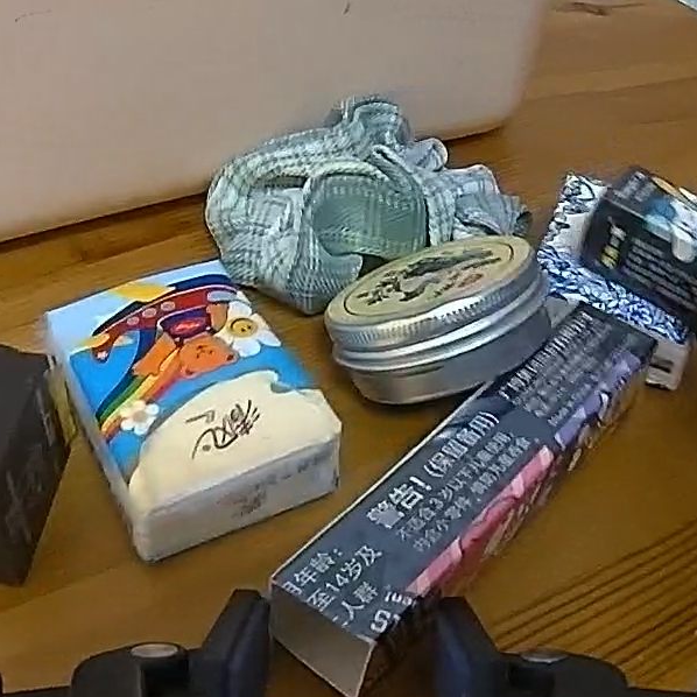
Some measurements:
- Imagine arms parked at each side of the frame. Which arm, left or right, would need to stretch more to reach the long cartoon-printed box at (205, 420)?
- Right.
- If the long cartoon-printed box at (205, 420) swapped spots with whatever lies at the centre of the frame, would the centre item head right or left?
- Left.
